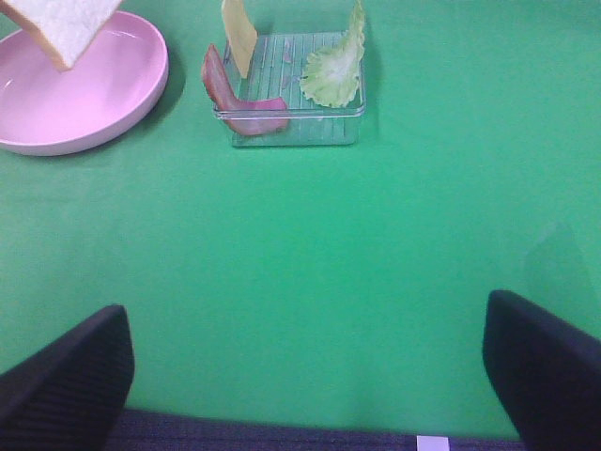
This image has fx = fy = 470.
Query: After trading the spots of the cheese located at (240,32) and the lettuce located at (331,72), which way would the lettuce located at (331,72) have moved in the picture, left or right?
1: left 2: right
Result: 1
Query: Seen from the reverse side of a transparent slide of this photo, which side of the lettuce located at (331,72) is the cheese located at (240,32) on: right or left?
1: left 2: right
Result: 2
